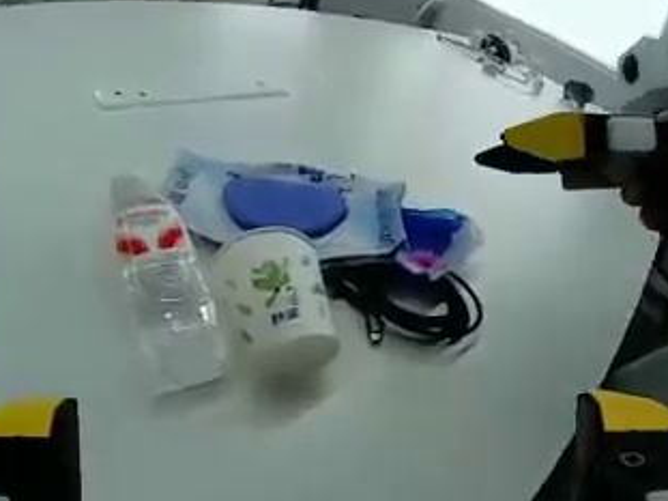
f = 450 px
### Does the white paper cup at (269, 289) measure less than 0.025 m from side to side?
nope

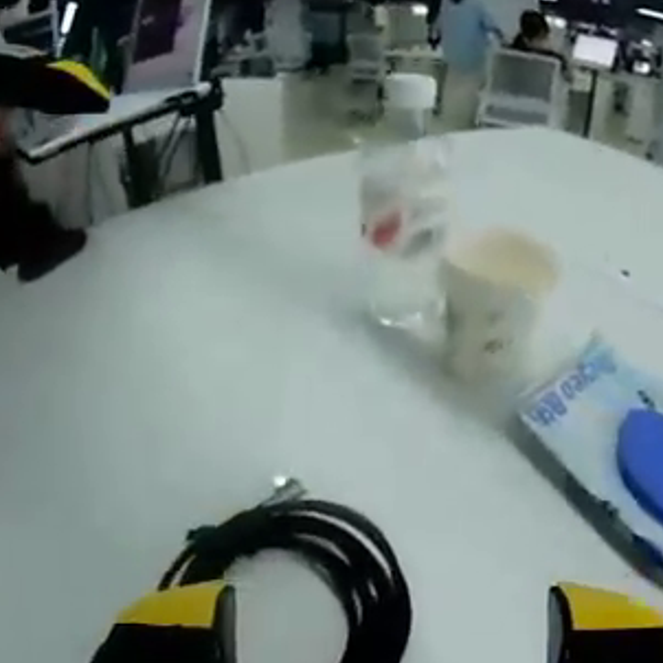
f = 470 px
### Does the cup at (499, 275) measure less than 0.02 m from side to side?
nope

